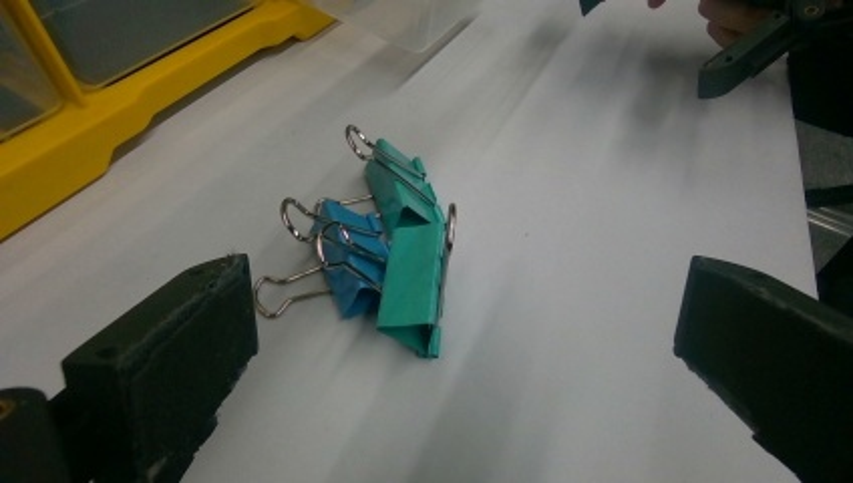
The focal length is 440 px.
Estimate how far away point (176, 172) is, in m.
0.197
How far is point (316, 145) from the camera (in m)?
0.220
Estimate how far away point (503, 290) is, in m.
0.182
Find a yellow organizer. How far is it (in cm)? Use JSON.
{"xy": [57, 155], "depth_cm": 16.8}
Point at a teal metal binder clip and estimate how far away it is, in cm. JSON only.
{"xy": [395, 174], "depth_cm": 18.0}
